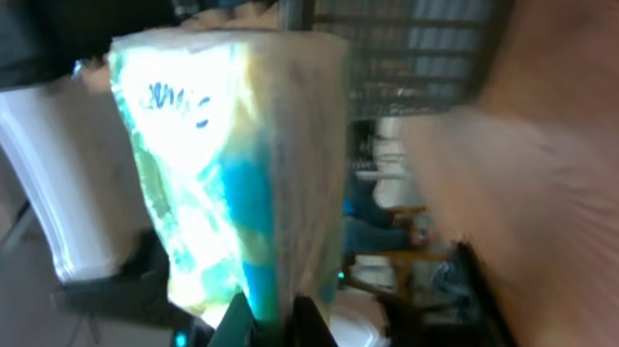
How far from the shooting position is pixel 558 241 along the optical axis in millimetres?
392

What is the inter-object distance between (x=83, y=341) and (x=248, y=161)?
15.298ft

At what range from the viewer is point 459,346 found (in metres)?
0.474

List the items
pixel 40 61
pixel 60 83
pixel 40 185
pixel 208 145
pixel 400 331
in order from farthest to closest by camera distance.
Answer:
pixel 400 331
pixel 40 185
pixel 60 83
pixel 40 61
pixel 208 145

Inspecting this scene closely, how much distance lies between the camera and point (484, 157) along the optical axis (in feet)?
1.691

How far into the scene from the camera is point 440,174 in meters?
0.631

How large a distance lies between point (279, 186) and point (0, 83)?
0.940ft

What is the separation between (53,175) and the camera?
310mm

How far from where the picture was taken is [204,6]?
255mm

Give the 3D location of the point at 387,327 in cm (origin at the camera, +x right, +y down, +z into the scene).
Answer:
(8.4, 16.9, 45.2)

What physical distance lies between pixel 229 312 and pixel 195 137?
35mm

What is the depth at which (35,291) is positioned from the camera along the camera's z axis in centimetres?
318.4

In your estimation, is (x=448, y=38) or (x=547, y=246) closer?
(x=547, y=246)

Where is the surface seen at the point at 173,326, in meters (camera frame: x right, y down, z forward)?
(-0.130, 0.145, 0.378)

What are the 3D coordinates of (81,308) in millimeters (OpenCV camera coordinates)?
(-207, 123, 355)

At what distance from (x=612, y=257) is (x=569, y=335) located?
86mm

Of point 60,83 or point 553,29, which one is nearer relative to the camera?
point 60,83

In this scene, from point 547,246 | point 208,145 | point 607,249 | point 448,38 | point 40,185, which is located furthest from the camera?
point 448,38

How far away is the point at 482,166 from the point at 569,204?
0.480 feet

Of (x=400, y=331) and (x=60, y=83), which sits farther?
(x=400, y=331)

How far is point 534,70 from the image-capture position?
1.421 ft

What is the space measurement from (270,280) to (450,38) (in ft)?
1.629

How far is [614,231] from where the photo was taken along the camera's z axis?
1.096ft
